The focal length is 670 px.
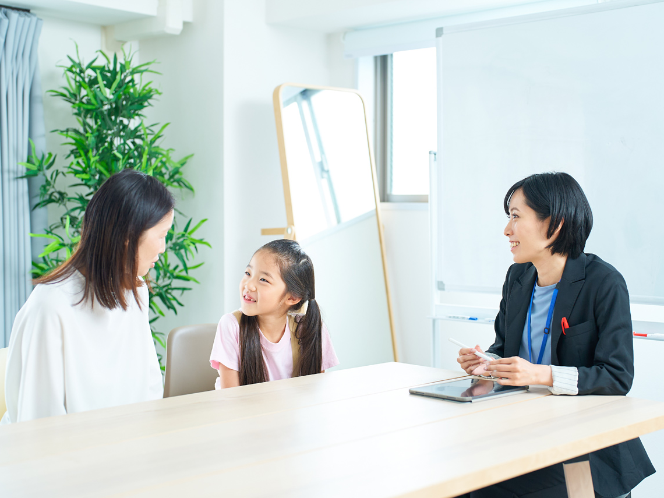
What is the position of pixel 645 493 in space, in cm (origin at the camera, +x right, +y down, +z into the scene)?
(123, 96, 259)

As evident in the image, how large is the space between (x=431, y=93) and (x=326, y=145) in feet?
2.12

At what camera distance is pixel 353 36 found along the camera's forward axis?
12.1 feet

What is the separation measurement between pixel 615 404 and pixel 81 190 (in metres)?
3.04

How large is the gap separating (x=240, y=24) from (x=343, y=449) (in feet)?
9.09

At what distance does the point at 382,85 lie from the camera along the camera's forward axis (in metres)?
3.84

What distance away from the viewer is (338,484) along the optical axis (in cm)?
97

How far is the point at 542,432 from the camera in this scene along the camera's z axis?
123 centimetres

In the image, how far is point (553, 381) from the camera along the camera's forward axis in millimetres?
1514

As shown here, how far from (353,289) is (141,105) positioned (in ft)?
4.64

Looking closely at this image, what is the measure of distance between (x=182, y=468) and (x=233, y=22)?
110 inches

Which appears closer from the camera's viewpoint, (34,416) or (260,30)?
(34,416)

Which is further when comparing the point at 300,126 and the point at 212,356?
the point at 300,126

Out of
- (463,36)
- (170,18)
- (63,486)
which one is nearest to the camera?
(63,486)

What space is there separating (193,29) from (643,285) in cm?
251

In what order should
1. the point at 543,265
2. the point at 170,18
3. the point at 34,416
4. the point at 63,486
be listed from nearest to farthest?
the point at 63,486, the point at 34,416, the point at 543,265, the point at 170,18

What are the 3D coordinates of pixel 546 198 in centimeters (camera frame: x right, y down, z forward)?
(56, -13, 173)

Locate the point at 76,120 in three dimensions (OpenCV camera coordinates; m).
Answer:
(-1.36, -0.69, 3.58)

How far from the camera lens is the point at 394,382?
1.69 meters

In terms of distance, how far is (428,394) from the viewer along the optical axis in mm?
1517

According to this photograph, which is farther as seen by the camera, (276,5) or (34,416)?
(276,5)

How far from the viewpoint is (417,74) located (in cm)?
364

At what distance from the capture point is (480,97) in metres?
2.75
